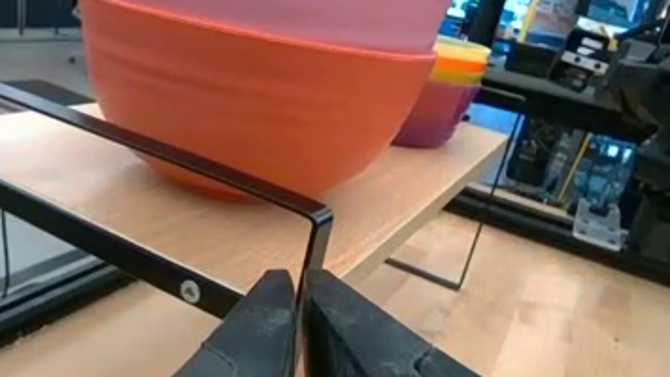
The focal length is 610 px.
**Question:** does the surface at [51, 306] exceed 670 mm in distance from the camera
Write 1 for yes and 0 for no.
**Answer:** 0

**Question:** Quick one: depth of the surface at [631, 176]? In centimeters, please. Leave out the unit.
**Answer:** 74

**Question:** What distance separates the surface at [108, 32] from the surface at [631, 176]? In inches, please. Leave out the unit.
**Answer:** 27

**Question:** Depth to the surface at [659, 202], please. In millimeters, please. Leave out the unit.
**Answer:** 717

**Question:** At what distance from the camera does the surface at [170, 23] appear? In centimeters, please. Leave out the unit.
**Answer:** 18

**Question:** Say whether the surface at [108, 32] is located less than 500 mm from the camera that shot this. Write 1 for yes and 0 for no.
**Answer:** 1

